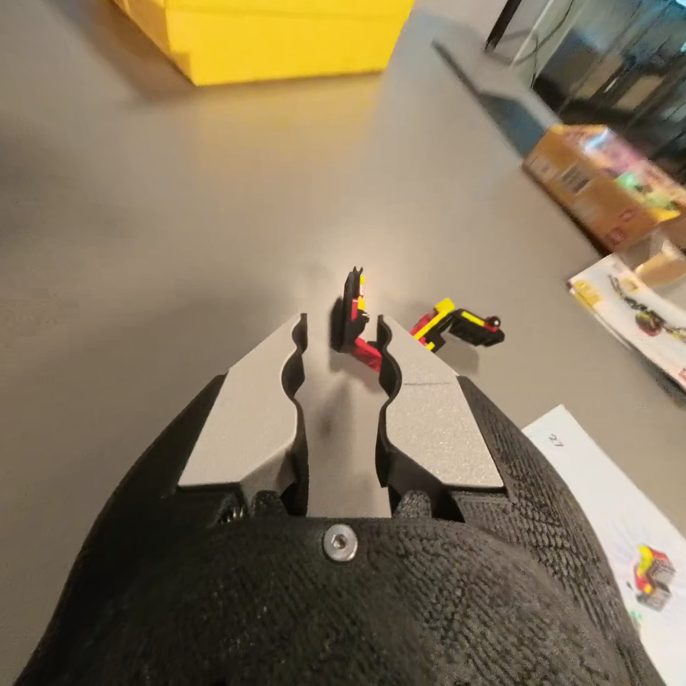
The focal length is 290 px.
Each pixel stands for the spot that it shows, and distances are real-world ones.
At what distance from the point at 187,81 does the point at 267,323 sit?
254 millimetres

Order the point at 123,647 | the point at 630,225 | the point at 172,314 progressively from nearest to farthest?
the point at 123,647 < the point at 172,314 < the point at 630,225

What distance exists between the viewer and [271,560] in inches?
1.89

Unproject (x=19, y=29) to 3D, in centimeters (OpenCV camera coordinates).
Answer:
(-25.4, -24.6, 22.6)

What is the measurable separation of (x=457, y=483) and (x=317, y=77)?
42.3 centimetres

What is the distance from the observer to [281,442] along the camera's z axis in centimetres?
7.2

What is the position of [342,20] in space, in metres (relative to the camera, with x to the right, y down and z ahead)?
(0.000, -0.322, 0.288)

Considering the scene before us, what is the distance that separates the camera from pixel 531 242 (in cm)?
29.4

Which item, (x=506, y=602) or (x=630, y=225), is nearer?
(x=506, y=602)

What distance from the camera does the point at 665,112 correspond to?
3158 mm

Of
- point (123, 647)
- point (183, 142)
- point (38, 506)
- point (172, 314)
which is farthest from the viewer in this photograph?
point (183, 142)

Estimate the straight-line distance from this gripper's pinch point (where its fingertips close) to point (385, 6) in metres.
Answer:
0.37

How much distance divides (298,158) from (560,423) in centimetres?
29.2

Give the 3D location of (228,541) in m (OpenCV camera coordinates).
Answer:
(-0.020, 0.035, 0.050)

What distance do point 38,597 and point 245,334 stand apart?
0.12 meters

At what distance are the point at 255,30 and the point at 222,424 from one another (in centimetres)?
34.1

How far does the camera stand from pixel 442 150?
32.8 centimetres

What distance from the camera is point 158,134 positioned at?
218 millimetres

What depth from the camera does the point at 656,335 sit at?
0.873 feet

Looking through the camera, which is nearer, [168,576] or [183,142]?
[168,576]

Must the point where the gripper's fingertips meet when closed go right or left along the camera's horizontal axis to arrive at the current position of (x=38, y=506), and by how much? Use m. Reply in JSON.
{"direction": "left", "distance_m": 0.118}

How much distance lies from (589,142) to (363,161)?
0.28 meters

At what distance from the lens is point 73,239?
0.534 feet

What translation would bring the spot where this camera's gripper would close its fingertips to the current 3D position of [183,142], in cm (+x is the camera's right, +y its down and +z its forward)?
(-12.2, -14.0, 6.8)

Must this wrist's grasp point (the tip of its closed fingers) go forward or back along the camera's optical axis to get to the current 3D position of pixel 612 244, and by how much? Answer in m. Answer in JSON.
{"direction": "forward", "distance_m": 0.163}

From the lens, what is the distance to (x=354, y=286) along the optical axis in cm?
17.6

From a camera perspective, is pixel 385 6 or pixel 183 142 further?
pixel 385 6
